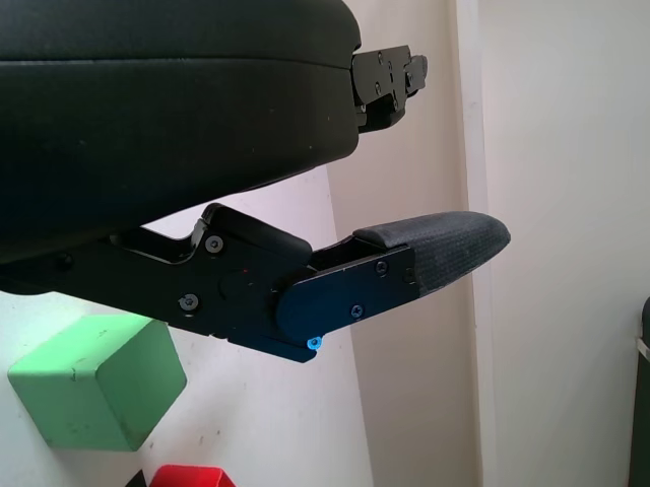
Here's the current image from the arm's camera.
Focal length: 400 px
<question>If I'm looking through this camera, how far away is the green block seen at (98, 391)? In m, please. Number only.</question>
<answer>0.159</answer>
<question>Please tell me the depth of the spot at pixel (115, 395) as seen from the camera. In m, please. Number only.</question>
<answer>0.164</answer>
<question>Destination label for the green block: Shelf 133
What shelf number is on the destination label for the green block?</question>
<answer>Shelf 133</answer>
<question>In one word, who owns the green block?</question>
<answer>Unknown</answer>
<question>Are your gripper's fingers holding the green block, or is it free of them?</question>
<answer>Free of them</answer>
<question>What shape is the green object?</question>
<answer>It is shaped like a cube.</answer>
